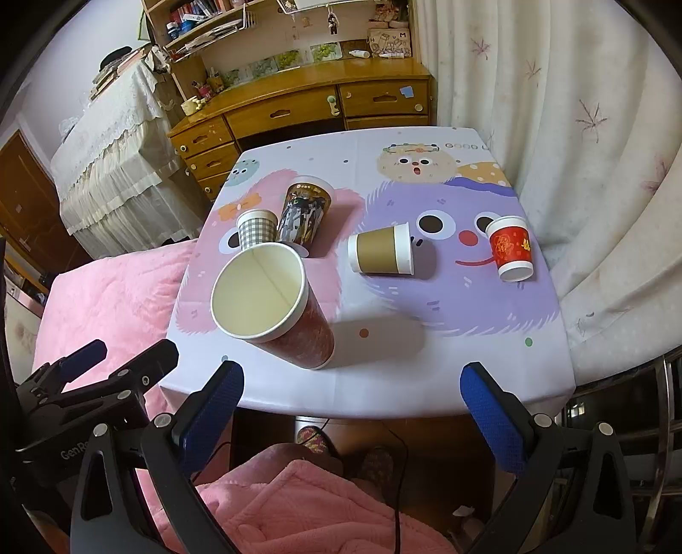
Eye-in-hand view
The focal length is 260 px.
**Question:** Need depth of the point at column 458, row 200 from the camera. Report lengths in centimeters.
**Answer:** Close to 45.2 cm.

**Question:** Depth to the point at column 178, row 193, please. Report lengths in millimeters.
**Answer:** Maybe 1165 mm.

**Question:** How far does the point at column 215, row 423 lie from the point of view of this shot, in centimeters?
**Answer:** I'd estimate 7.9 cm.

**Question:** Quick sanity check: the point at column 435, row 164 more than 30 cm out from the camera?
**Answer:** yep

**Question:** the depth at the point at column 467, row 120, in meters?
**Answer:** I'd estimate 0.584 m.

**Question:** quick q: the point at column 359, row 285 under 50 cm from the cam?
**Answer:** yep

